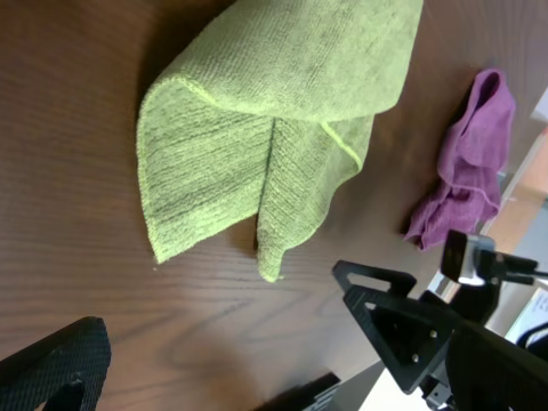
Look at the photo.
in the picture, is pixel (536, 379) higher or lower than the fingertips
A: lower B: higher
A
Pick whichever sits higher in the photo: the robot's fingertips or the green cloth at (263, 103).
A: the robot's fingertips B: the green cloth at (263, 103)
B
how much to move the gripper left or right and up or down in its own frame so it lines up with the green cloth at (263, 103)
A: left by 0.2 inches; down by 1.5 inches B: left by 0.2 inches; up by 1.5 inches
B
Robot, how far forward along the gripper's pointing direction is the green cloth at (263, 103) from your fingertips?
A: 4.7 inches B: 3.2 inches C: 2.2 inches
A
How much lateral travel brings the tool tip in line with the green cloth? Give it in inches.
left by 0.2 inches
